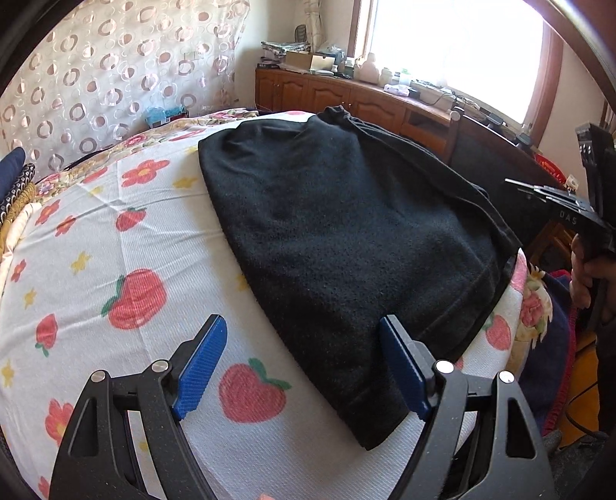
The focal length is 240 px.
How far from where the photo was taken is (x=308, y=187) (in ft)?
0.60

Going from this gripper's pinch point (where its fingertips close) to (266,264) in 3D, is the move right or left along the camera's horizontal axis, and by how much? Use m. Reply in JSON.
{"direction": "left", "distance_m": 0.021}

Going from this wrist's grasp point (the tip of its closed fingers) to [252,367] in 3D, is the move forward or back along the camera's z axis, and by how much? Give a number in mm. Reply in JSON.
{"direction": "back", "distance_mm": 20}

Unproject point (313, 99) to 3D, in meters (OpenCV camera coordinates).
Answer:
(0.075, -1.049, 1.317)

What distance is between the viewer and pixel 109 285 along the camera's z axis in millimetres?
128

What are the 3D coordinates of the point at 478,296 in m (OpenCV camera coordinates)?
(0.126, 0.027, 0.135)

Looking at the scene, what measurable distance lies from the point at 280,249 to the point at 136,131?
1938mm

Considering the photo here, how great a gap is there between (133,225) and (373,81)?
5.309 ft

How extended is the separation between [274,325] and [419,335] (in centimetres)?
8.1

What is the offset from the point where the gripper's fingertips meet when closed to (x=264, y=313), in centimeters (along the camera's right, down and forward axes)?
(-2.1, -0.4, 0.2)

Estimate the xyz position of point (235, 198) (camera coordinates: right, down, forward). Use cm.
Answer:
(-5.4, -4.8, 18.0)

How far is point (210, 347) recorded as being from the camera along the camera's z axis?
0.09 metres

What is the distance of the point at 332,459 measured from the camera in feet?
0.27

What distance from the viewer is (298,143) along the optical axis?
227 millimetres

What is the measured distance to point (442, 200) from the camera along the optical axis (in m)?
0.19

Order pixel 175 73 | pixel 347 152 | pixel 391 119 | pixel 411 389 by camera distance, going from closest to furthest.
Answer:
pixel 411 389 → pixel 347 152 → pixel 391 119 → pixel 175 73

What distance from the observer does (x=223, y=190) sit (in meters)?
0.19

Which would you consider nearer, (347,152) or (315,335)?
(315,335)

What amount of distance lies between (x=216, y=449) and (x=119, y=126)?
6.587 feet

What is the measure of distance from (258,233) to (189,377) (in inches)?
4.15

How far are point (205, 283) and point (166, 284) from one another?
2.8 centimetres

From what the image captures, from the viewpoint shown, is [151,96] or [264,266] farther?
[151,96]

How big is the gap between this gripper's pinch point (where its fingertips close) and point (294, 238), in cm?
5.2

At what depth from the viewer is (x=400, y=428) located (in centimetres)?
9.2

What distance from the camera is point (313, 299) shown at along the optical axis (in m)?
0.12

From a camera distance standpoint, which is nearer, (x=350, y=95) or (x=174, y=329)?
(x=174, y=329)

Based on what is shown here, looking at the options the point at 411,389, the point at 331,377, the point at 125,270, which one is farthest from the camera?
the point at 125,270
